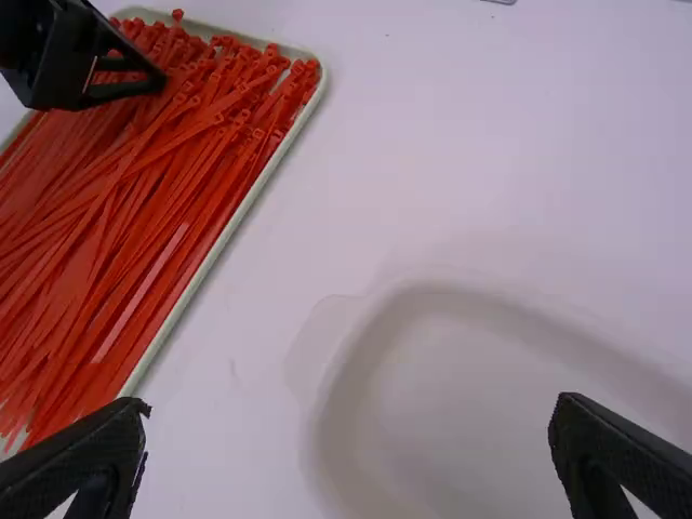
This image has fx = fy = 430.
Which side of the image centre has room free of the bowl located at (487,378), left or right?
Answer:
left
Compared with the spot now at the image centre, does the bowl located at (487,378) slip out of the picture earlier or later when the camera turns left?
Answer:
earlier
